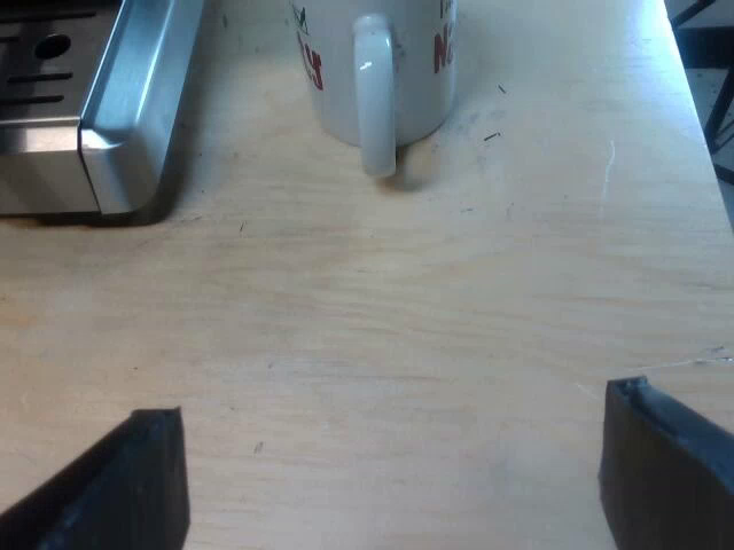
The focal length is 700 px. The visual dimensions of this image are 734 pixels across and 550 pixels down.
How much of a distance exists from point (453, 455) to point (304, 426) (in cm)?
6.3

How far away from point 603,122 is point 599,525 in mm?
213

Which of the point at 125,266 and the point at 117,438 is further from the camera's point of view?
the point at 125,266

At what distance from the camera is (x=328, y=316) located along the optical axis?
0.323 metres

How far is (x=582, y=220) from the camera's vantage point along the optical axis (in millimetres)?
341

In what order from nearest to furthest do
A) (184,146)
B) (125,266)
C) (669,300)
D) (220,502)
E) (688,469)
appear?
(688,469) < (220,502) < (669,300) < (125,266) < (184,146)

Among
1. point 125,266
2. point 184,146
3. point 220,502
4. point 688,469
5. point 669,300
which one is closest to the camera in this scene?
point 688,469

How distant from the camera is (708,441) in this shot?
3.35 inches

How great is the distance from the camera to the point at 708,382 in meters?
0.291

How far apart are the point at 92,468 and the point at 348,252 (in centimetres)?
26.2

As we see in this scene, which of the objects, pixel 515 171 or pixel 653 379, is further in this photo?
pixel 515 171

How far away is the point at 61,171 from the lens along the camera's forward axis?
0.328 m

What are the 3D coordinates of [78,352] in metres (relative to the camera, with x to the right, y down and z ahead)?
(-0.136, 0.029, 0.323)

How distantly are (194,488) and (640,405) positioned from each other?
225 millimetres

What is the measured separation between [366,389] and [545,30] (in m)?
0.252

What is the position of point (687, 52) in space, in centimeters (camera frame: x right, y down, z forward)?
(63.7, -48.5, 145.2)

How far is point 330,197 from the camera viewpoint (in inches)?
14.22

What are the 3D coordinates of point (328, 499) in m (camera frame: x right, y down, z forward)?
(-0.019, 0.083, 0.277)

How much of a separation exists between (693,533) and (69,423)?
280mm

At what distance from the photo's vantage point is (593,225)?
1.113 feet

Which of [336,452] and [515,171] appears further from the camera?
[515,171]

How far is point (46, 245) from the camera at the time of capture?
0.360m

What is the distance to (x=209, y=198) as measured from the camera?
36.7 cm
